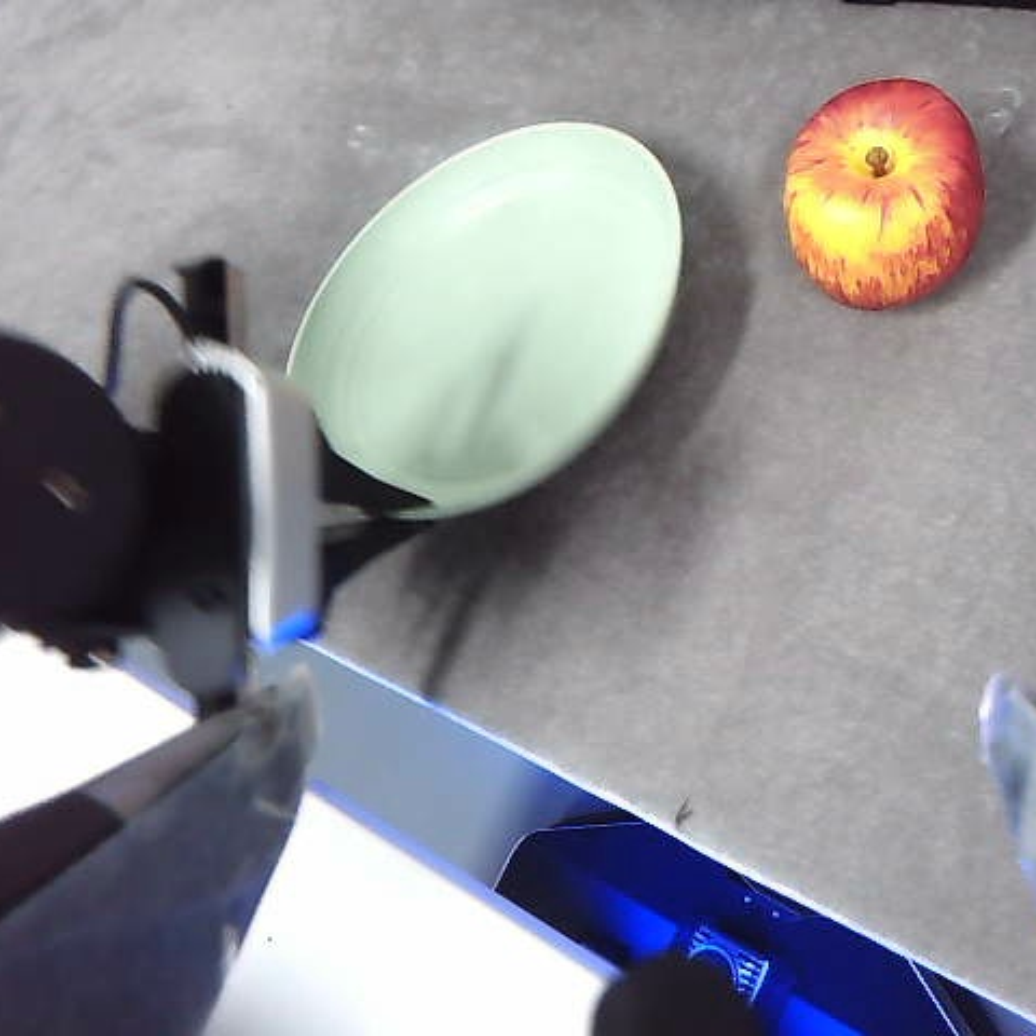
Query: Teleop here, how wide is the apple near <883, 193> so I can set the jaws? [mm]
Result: Maybe 66 millimetres.
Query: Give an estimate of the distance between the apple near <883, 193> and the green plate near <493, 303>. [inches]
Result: Looks like 7.9 inches.
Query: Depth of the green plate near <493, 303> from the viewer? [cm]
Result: It's 45.2 centimetres away.
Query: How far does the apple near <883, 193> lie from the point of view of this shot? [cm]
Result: The apple near <883, 193> sits about 32.0 centimetres away.
